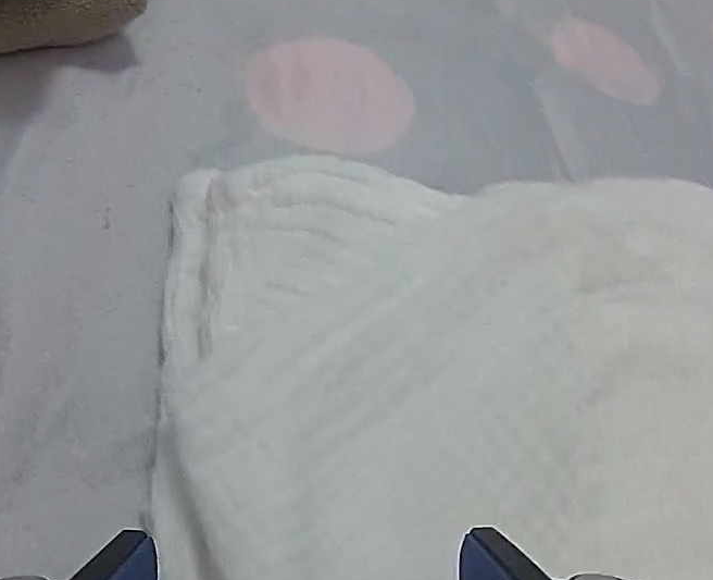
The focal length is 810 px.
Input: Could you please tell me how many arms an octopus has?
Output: Eight arms.
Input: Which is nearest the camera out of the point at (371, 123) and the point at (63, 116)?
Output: The point at (63, 116).
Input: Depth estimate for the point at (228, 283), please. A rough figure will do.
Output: 0.25 m.
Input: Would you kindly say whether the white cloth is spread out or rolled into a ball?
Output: Spread out, with some creases.
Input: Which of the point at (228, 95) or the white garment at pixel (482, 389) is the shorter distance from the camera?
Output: The white garment at pixel (482, 389).
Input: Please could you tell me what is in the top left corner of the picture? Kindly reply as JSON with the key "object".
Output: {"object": "part of a brown, fuzzy-looking item"}
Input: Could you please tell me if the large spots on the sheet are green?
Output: No, they are pink.
